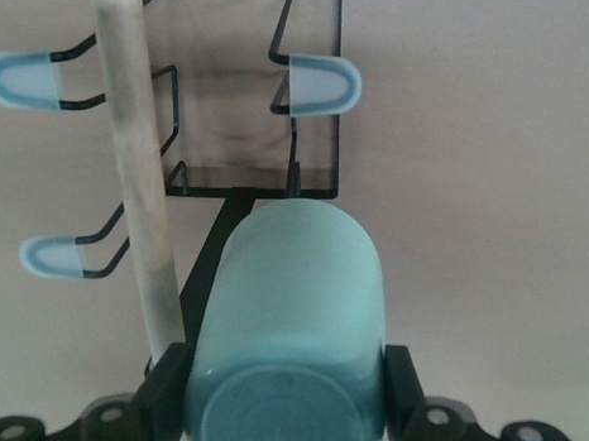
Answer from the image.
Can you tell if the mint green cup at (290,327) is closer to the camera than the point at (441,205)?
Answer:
Yes.
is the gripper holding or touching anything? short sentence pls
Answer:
It seems to be holding a mint green cup between its black jaws.
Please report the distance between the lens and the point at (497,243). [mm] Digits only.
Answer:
354
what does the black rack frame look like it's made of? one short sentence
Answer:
It looks like black metal wire or rod.
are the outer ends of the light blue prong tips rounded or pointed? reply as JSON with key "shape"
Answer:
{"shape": "rounded"}
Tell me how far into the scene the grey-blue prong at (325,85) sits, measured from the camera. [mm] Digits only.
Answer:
160
